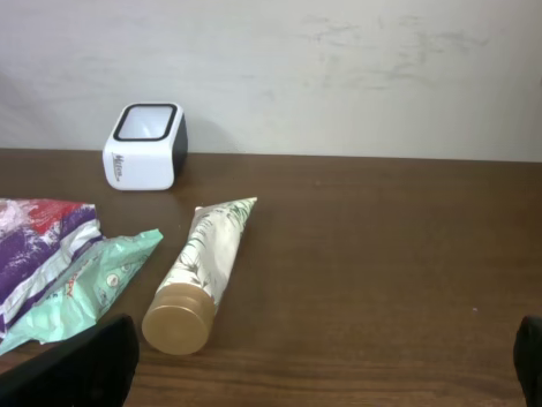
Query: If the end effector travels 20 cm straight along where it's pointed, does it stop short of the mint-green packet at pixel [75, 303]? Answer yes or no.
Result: no
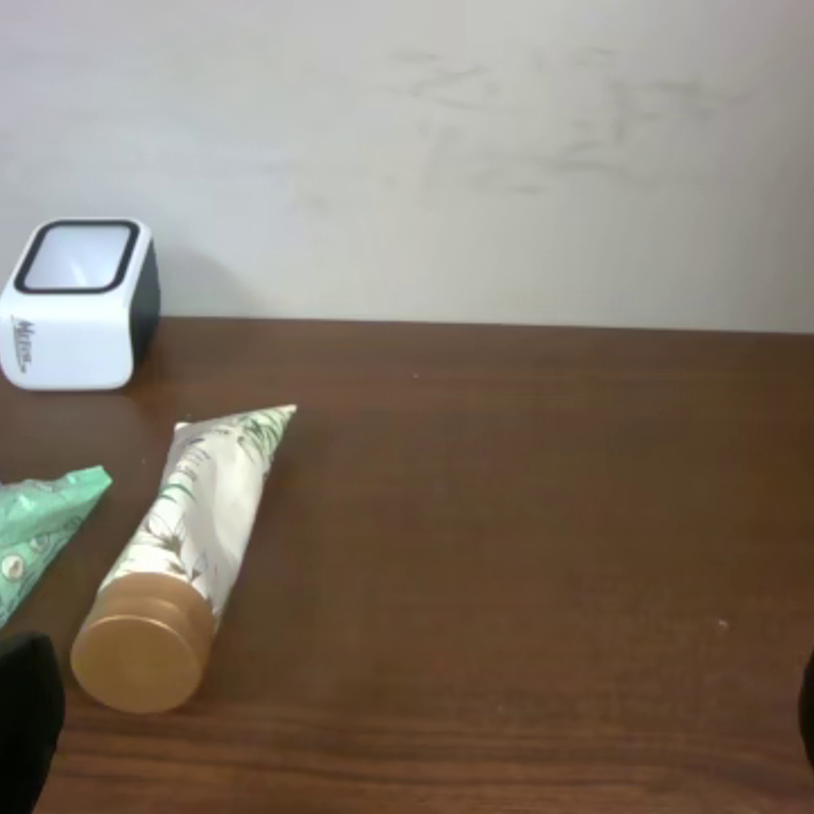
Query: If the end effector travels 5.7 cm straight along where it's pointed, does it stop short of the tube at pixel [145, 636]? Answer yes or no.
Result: yes
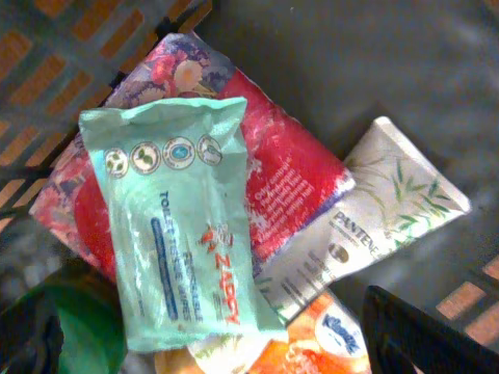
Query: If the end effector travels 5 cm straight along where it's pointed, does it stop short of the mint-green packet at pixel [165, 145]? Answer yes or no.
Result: yes
